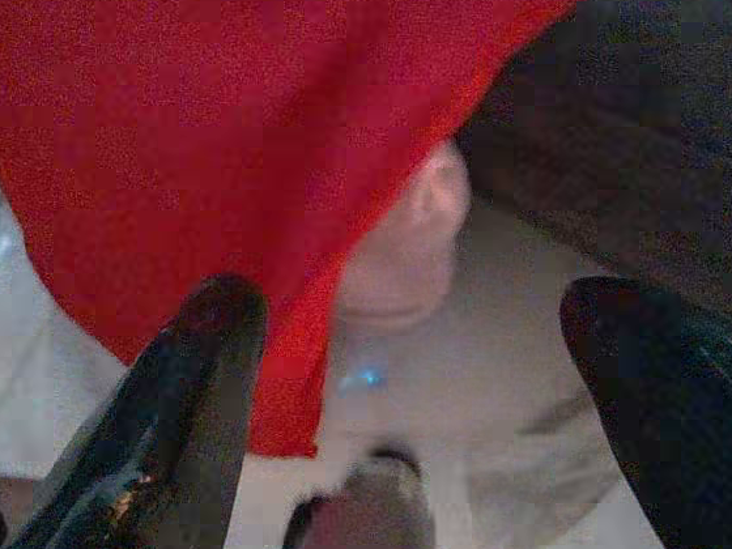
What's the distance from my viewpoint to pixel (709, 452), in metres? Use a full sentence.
In this image, the depth of pixel (709, 452) is roughly 0.064 m.
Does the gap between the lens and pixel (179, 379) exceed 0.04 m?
Yes.
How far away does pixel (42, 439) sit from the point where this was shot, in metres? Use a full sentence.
From the lens, pixel (42, 439) is about 0.647 m away.
